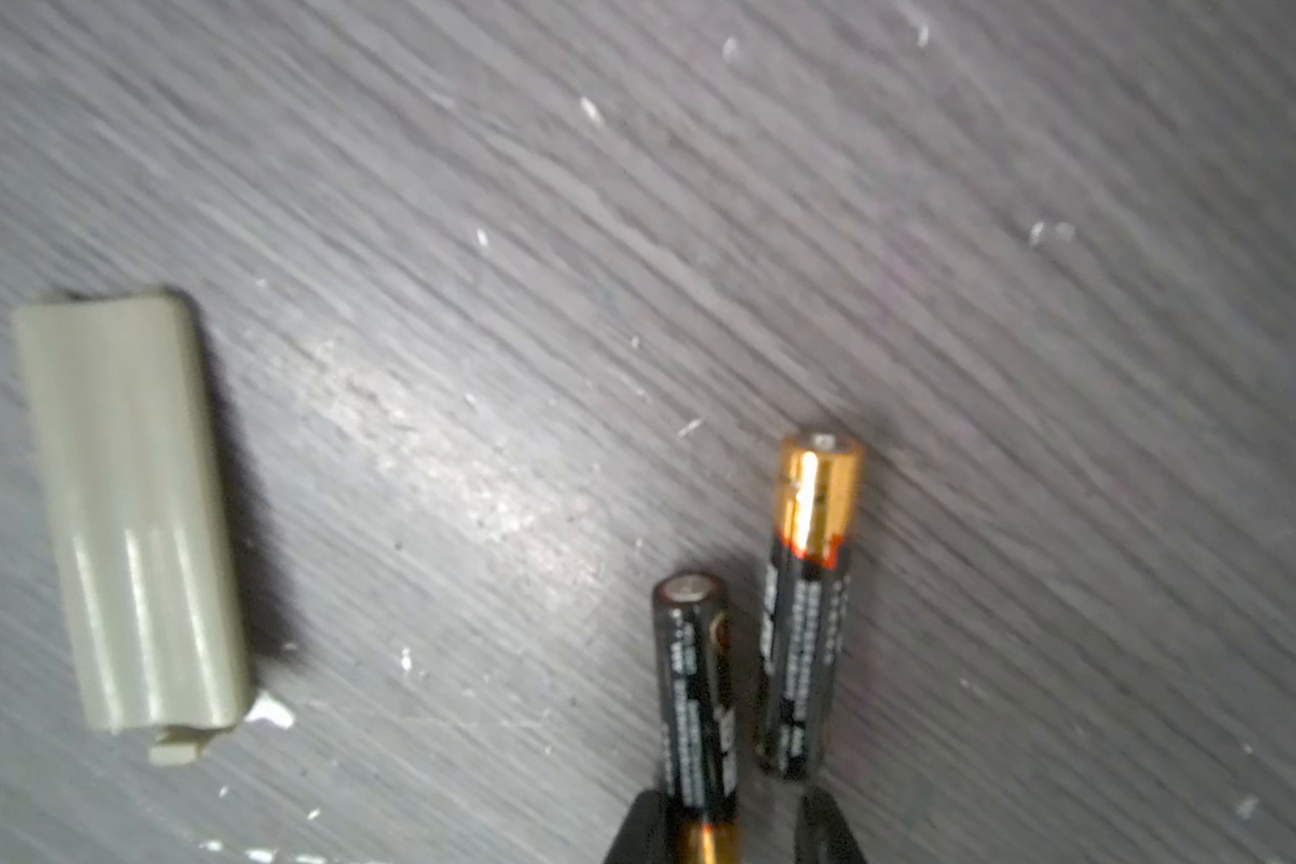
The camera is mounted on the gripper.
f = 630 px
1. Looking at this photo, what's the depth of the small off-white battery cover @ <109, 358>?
About 0.08 meters.
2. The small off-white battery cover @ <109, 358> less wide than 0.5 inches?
No.
